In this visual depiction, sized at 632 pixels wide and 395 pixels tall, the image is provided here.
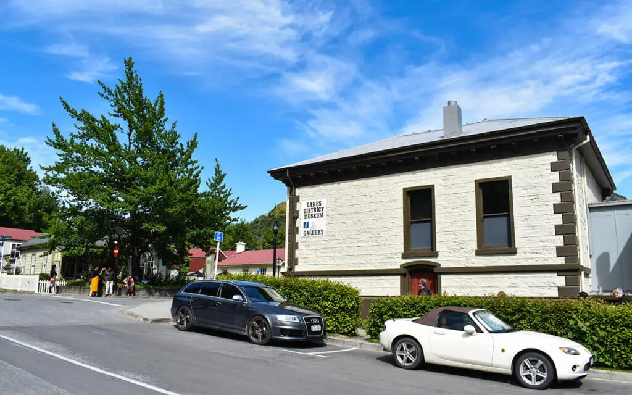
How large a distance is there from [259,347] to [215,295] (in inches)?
97.8

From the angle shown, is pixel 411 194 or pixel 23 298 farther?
pixel 23 298

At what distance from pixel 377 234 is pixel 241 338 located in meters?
6.81

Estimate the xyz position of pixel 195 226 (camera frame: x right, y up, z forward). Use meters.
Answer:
(-8.20, -2.00, 33.03)

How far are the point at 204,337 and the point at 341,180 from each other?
28.6 ft

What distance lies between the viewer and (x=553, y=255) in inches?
567

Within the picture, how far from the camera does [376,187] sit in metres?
18.1

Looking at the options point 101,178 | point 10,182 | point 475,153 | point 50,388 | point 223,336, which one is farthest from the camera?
point 10,182

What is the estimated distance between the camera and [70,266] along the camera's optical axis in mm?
43094

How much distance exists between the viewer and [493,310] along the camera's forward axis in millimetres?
11648

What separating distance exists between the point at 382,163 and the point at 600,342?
9479 mm

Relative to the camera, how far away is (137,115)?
32.2 m

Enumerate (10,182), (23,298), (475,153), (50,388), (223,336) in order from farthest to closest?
1. (10,182)
2. (23,298)
3. (475,153)
4. (223,336)
5. (50,388)

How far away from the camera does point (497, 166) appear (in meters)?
15.8

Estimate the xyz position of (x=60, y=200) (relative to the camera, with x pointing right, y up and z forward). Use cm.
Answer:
(-1645, -22, 3119)

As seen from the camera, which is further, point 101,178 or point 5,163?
point 5,163

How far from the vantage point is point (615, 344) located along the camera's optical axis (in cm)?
1009

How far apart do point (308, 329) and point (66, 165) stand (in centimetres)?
2463

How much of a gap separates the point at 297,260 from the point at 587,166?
11.5 metres

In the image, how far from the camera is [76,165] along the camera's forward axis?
3075 cm

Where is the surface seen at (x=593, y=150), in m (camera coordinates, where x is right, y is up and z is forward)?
(9.33, 1.59, 16.27)

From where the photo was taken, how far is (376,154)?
1792 centimetres
